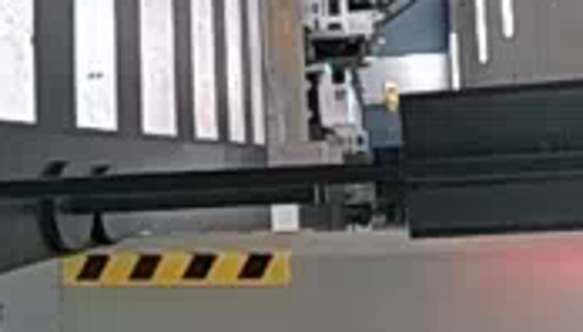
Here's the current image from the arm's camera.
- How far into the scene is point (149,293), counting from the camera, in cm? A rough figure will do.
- roughly 252 centimetres
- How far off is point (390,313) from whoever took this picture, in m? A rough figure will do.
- roughly 2.36 metres
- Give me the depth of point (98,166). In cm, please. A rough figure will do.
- roughly 290 centimetres
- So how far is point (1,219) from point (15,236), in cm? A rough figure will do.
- roughly 9 centimetres
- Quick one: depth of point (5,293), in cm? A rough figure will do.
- roughly 218 centimetres
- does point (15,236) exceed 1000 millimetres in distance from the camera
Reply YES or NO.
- YES
